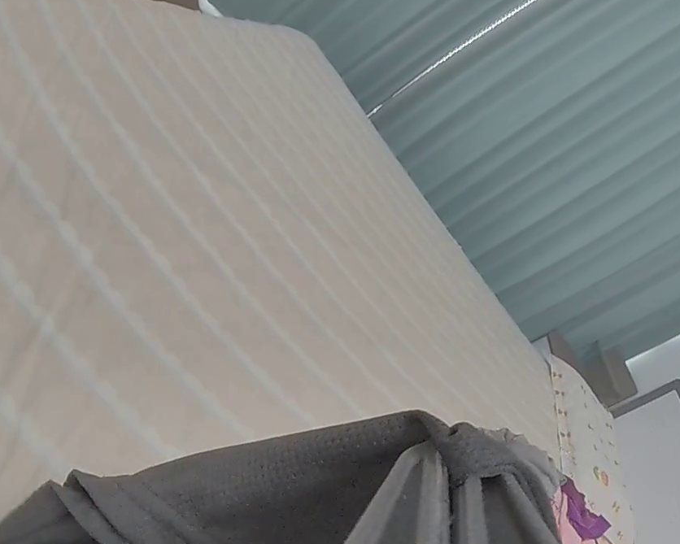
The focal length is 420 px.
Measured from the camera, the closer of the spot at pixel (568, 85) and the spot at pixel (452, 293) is the spot at pixel (452, 293).
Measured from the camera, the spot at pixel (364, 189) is 106.3 cm away.
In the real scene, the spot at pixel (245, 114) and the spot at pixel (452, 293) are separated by 72.0 cm, point to point.
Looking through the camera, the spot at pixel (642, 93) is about 125.9 cm away.
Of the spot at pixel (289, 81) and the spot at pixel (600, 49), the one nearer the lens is the spot at pixel (289, 81).
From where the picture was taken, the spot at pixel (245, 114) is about 79.0 cm away.
